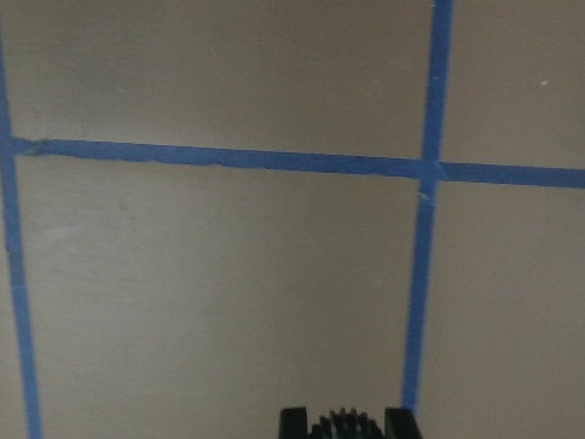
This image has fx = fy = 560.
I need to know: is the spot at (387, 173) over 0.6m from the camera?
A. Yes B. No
B.
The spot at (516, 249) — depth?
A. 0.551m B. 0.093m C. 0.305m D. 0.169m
C.
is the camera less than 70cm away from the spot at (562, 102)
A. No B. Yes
B.
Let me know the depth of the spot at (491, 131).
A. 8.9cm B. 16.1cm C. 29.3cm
C.
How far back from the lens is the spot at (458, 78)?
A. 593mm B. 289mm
B.
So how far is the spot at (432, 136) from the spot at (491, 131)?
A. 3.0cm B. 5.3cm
A.
